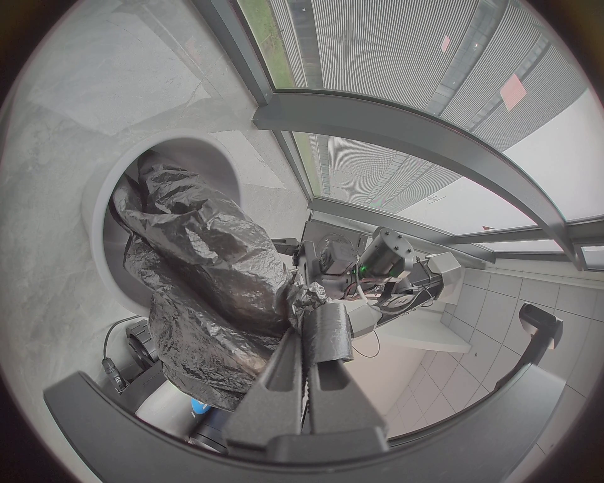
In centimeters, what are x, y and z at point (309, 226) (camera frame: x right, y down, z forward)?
(7.9, -20.0, 217.7)

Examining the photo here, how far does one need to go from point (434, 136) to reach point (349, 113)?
11.98 inches

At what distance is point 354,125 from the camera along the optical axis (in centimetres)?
44.1

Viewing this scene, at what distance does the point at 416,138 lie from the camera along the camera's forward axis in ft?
1.34

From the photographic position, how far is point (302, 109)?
0.47 m

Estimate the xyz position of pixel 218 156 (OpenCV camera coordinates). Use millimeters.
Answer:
(-109, -109, 180)

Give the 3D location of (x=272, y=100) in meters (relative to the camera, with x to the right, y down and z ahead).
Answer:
(-0.113, -0.527, 0.486)

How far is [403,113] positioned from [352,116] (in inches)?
7.42

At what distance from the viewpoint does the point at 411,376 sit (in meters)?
2.33

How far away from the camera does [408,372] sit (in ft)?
7.69

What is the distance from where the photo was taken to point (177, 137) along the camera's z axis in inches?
4.43

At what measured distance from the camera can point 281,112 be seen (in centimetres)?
48.2

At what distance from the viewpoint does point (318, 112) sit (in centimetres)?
45.8

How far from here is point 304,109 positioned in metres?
0.47
